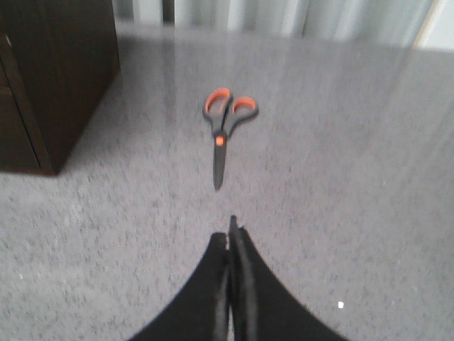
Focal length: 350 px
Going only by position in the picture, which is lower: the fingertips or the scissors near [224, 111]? In the picture, the fingertips appear lower than the scissors near [224, 111].
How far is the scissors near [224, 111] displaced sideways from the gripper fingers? Probably 0.006 m to the left.
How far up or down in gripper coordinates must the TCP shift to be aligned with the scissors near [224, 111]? It's 0.034 m down.
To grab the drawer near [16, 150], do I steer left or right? Left.
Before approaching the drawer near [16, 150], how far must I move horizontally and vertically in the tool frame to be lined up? The gripper should go 0.213 m to the left and 0.042 m down.
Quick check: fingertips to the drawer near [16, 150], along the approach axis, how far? Approx. 0.234 m.
